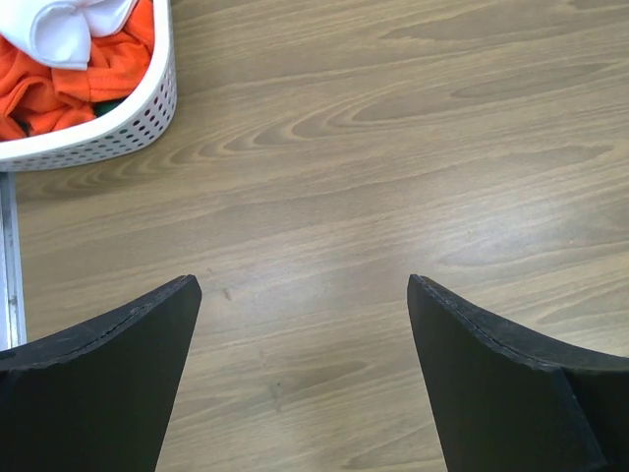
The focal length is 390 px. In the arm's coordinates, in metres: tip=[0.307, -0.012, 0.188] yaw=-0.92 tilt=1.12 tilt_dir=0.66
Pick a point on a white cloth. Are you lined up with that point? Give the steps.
White cloth: pixel (53, 29)
Going straight down, the gripper lands at: (315, 309)
Error right in the picture ~ -0.154 m
Error up in the picture ~ 0.159 m
Picture right, in the arm's axes = (cos(yaw), sin(yaw)) = (cos(-0.92), sin(-0.92)) = (0.606, -0.796)
Picture up, in the arm's axes = (-sin(yaw), cos(yaw)) = (0.796, 0.606)
Move = error right * picture right + error up * picture up = -0.154 * (0.606, -0.796) + 0.159 * (0.796, 0.606) = (0.033, 0.219) m
New position = tip + move = (0.307, -0.012) + (0.033, 0.219) = (0.340, 0.207) m
Length of the move = sqrt(0.033**2 + 0.219**2) = 0.221 m
Lined up (within 0.02 m)? 0.221 >= 0.02, so no
